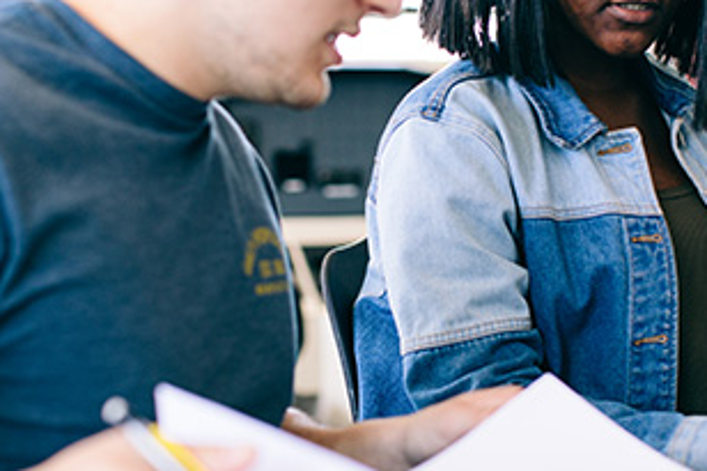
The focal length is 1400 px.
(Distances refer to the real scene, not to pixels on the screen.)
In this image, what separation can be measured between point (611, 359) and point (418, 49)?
417cm

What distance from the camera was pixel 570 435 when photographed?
79 centimetres

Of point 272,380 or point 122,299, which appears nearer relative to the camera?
point 122,299

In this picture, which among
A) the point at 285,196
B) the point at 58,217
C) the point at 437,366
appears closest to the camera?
the point at 58,217

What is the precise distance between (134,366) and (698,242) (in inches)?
30.6

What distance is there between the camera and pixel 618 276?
4.32ft

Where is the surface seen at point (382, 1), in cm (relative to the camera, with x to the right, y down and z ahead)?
(2, -16, 93)

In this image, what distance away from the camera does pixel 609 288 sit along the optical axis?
132cm

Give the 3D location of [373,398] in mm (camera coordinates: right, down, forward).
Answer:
(19, 155, 1336)

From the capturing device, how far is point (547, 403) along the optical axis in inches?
31.7

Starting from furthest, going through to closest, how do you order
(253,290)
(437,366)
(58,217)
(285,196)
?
(285,196) → (437,366) → (253,290) → (58,217)

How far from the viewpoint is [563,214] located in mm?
1324

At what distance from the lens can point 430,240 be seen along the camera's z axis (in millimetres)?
1232

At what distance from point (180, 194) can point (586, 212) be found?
56cm

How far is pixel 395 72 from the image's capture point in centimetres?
511

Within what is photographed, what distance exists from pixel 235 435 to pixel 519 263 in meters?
0.73

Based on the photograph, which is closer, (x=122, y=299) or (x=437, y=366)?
(x=122, y=299)

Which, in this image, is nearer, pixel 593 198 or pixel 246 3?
pixel 246 3

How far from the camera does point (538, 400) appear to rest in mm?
803

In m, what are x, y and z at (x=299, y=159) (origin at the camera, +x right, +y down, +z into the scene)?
(-0.19, -0.27, 4.91)

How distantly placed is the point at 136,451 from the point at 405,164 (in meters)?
0.73

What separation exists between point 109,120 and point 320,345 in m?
4.01

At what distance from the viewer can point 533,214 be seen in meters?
1.30
